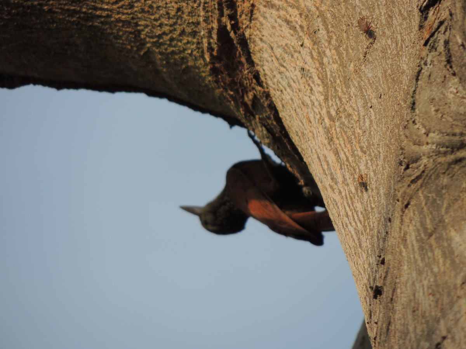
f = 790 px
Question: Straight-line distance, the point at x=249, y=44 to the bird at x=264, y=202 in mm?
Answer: ~188mm

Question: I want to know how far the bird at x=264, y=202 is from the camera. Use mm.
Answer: ~712mm

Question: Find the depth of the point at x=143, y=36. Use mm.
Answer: ~604mm

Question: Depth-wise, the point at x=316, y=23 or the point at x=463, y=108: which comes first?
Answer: the point at x=463, y=108

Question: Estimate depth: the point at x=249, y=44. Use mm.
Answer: ~568mm

